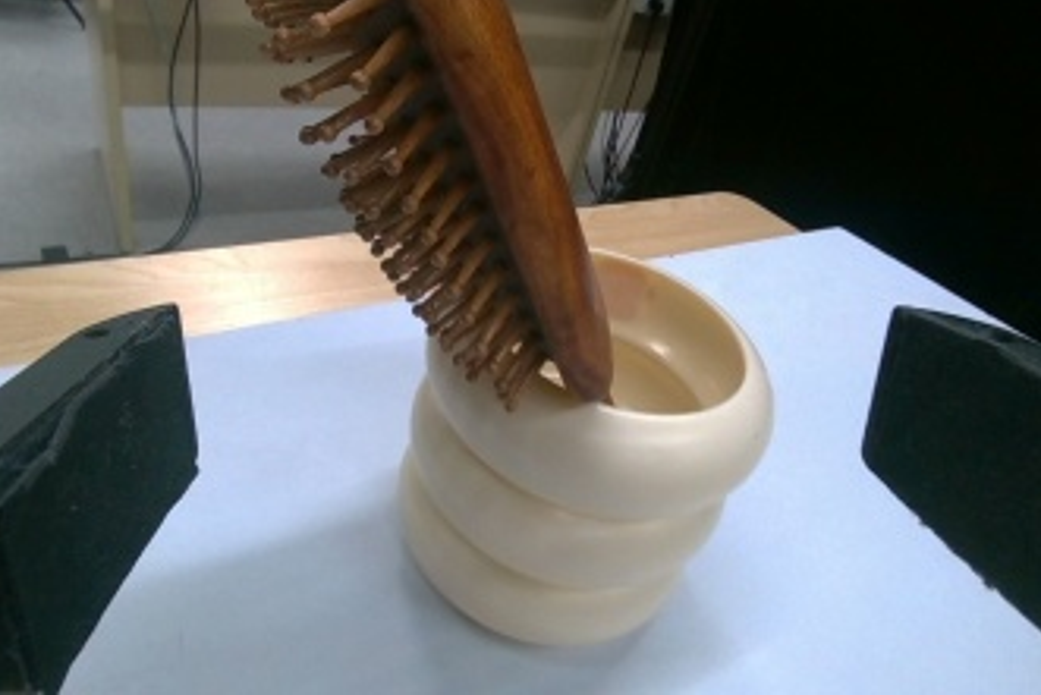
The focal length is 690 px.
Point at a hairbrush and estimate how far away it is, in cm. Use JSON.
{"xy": [388, 7], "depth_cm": 10.2}
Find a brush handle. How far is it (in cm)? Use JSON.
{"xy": [457, 11], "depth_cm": 9.4}
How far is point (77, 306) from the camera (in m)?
0.337
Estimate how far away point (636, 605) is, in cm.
21.6
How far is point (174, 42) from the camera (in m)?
1.283
